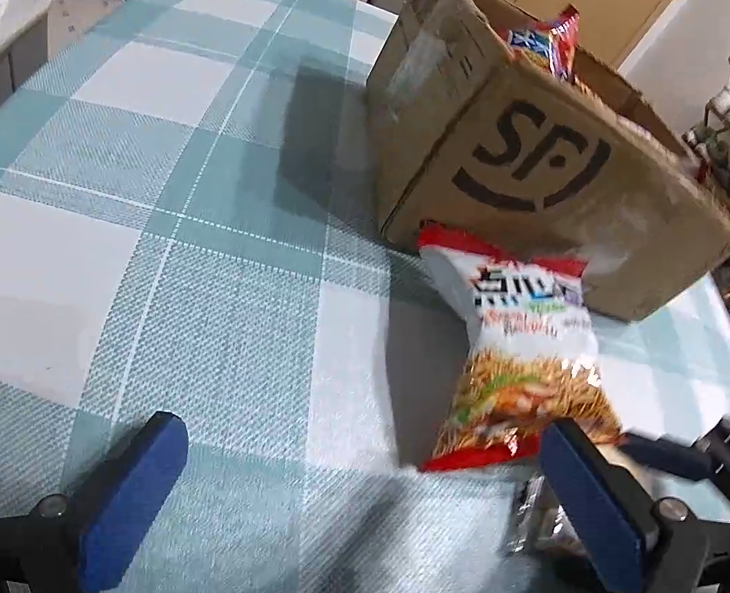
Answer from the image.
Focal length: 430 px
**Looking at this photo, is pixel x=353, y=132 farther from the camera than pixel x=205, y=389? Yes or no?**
yes

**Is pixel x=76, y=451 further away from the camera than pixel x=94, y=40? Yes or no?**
no

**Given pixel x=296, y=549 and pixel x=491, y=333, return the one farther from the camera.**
pixel x=491, y=333

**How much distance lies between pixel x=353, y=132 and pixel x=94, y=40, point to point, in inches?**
approximately 6.9 inches

